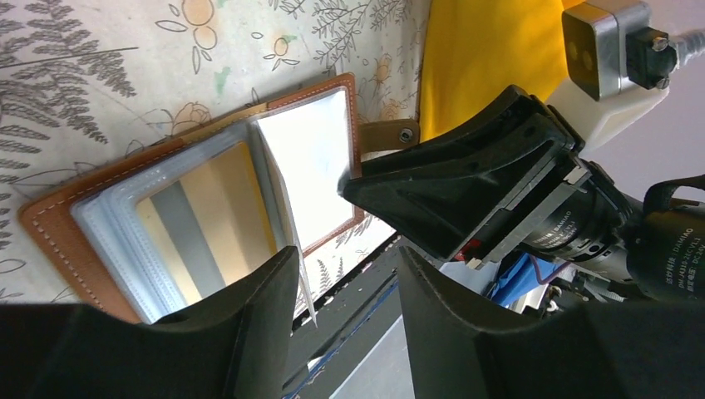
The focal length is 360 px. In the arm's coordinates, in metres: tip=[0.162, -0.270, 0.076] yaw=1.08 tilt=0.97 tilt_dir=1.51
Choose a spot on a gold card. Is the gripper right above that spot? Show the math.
Gold card: pixel (225, 204)
Going straight down, the gripper lands at: (252, 203)
Offset right in the picture ≈ -0.014 m
Offset up in the picture ≈ 0.006 m
Picture right, in the arm's axes = (cos(yaw), sin(yaw)) = (cos(1.08), sin(1.08)) = (0.471, 0.882)
Picture up, in the arm's axes = (-sin(yaw), cos(yaw)) = (-0.882, 0.471)
Move = offset right × picture right + offset up × picture up = -0.014 × (0.471, 0.882) + 0.006 × (-0.882, 0.471) = (-0.012, -0.010) m
New position = tip + move = (0.162, -0.270) + (-0.012, -0.010) = (0.150, -0.280) m
Length of the move = √((-0.012)² + (-0.010)²) = 0.016 m
Lined up (within 0.02 m)? 0.016 < 0.02, so yes
